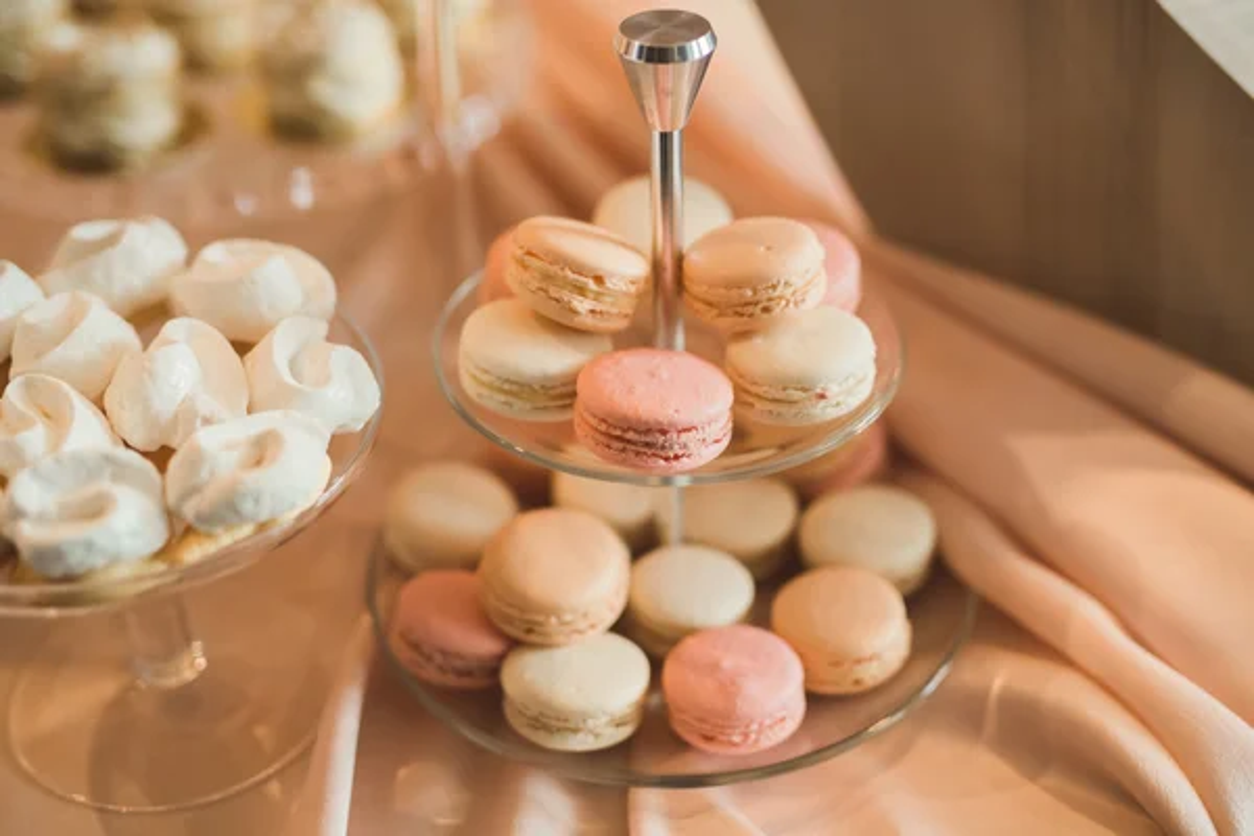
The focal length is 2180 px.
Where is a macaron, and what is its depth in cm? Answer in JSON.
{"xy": [653, 410], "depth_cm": 59.5}
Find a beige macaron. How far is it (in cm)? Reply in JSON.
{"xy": [554, 577], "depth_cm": 64.9}
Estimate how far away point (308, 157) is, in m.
0.83
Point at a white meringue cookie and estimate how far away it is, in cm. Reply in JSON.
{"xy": [253, 287], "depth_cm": 62.9}
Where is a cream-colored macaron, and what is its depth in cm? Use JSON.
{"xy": [738, 521], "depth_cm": 70.6}
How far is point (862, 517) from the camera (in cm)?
70.4
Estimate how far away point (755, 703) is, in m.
0.63
